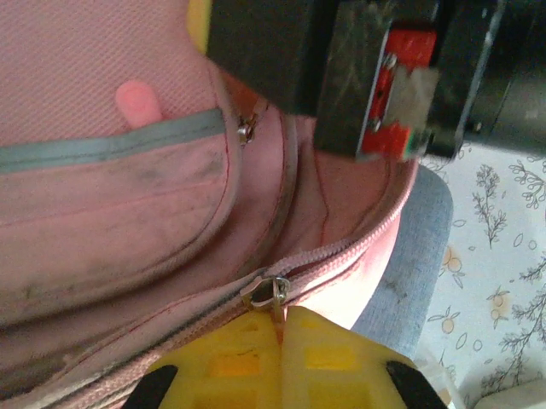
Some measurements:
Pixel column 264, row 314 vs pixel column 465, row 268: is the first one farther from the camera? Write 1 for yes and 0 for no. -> 0
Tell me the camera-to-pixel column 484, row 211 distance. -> 21.7 centimeters
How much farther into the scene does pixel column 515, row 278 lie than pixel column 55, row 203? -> 7.4 centimeters
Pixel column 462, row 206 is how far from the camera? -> 21.5 centimeters
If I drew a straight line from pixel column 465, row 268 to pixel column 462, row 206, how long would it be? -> 4.0 centimeters
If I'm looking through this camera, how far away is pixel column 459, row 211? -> 21.4 centimeters
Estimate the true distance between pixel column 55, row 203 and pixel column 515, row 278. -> 26.3 centimeters
